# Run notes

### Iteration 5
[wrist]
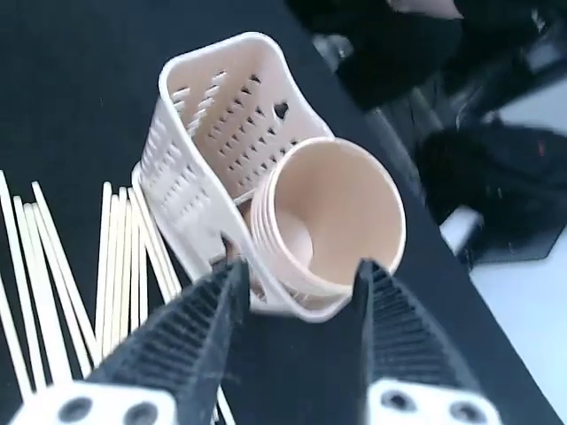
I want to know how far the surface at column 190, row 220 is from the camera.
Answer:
26.7 cm
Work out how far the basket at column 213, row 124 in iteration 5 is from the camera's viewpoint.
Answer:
30.5 cm

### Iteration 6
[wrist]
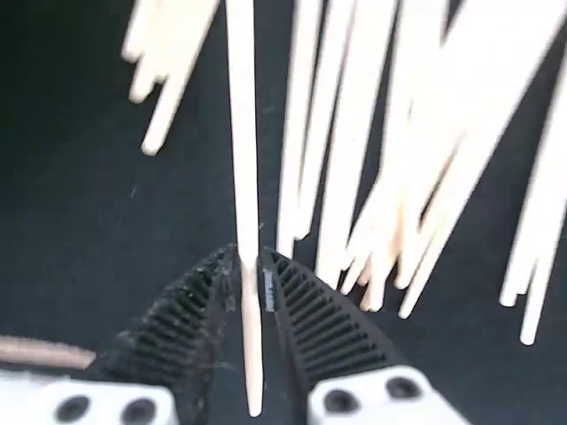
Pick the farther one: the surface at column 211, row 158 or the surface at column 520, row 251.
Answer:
The surface at column 520, row 251
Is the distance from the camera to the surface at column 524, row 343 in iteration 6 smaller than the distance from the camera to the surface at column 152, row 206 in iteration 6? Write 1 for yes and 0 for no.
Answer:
0
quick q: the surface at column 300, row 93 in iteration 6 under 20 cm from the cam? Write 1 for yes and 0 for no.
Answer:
1

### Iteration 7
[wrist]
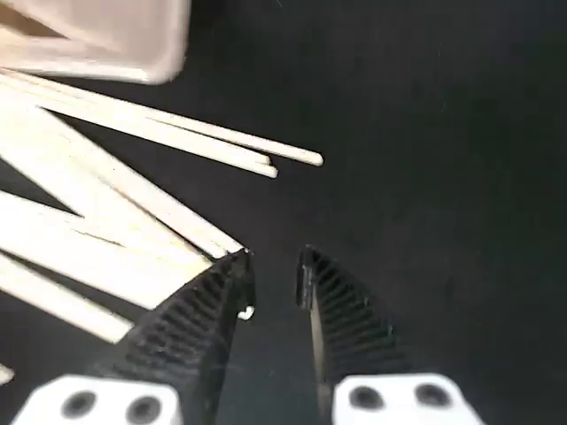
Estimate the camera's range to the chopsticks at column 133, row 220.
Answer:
24.7 cm
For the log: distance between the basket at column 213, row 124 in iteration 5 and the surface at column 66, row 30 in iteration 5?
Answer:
14.7 cm
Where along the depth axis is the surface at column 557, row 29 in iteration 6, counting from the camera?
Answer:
15.0 cm
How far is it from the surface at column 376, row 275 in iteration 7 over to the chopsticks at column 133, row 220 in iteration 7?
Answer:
15.2 cm
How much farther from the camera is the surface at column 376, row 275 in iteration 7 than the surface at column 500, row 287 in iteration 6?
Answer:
5.6 cm
